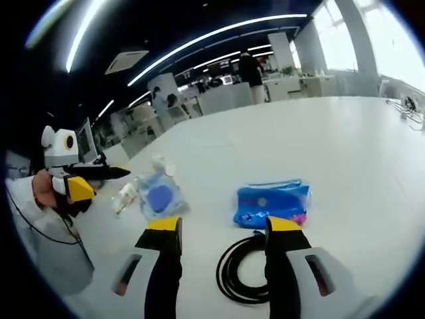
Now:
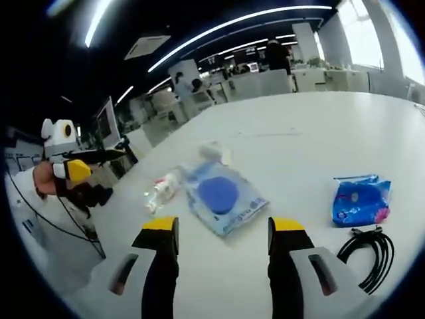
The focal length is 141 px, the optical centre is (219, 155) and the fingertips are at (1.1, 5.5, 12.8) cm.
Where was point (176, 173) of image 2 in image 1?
[134, 183]
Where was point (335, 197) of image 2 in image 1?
[239, 201]
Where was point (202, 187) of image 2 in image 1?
[151, 193]
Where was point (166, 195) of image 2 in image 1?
[127, 200]
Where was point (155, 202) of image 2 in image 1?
[119, 205]
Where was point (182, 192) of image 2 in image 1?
[138, 198]
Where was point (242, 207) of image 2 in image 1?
[170, 207]
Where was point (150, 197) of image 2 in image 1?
[115, 201]
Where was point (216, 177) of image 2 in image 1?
[161, 186]
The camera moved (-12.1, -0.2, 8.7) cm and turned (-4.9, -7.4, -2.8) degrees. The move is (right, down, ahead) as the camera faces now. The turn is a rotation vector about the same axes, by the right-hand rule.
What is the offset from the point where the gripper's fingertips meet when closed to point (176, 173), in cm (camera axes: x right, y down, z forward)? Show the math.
Same point in image 1: (134, 183)
Lens distortion: too large to triangulate
Depth by eye ≈ 36.0 cm
Right of the camera ≈ -11.4 cm
Down from the camera ≈ 4.9 cm
From the fingertips = (right, down, depth) - fingertips = (-11.4, 4.9, 36.0) - (1.1, 5.5, 12.8) = (-12.5, -0.6, 23.2) cm
Would closing now pinch that exact spot? no
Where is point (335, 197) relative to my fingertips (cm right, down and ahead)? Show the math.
Same point in image 1: (239, 201)
Lens distortion: too large to triangulate
Depth by eye ≈ 16.0 cm
Right of the camera ≈ 18.4 cm
Down from the camera ≈ 6.7 cm
From the fingertips = (right, down, depth) - fingertips = (18.4, 6.7, 16.0) - (1.1, 5.5, 12.8) = (17.3, 1.2, 3.2) cm
Would closing now pinch that exact spot? no
